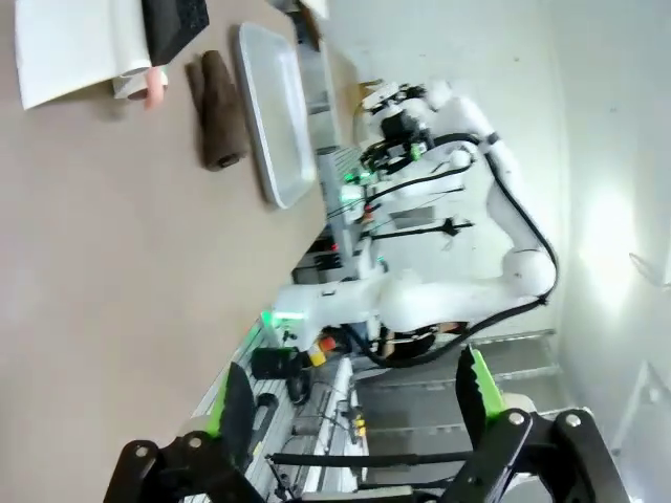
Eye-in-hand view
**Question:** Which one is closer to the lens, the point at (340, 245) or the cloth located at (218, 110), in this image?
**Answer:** The cloth located at (218, 110).

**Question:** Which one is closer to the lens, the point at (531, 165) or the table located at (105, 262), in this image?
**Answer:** The table located at (105, 262).

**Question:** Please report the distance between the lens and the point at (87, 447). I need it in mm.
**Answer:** Roughly 242 mm.

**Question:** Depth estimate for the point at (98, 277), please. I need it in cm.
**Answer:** Roughly 28.7 cm.

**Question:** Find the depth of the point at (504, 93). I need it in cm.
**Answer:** Roughly 333.5 cm.

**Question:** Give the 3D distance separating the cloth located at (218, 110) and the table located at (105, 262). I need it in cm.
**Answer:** Roughly 26.8 cm.

